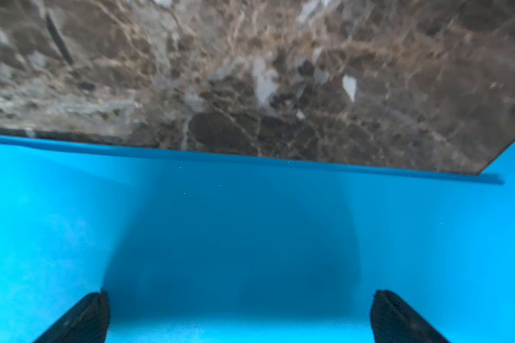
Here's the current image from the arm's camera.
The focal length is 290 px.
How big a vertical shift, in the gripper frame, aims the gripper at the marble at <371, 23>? 0.077 m up
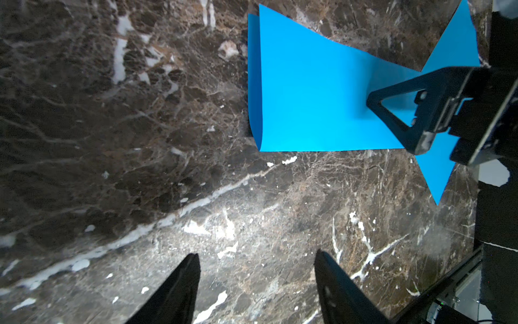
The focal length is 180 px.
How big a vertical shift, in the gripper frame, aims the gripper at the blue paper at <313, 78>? 0.073 m up
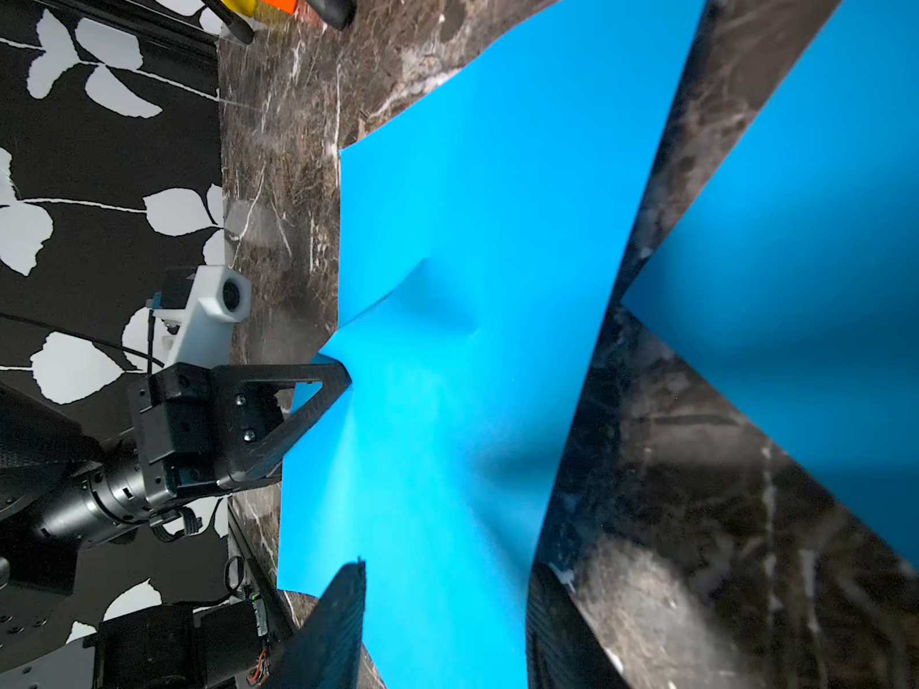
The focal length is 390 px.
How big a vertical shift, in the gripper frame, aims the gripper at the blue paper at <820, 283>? 0.066 m up
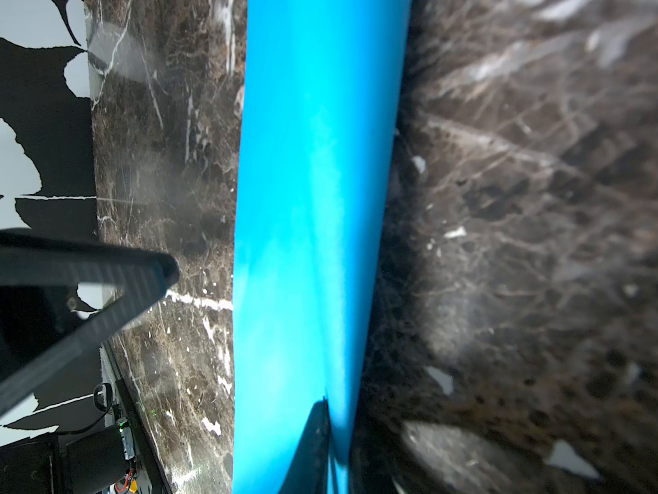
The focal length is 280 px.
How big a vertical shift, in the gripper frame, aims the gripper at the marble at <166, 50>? 0.120 m up
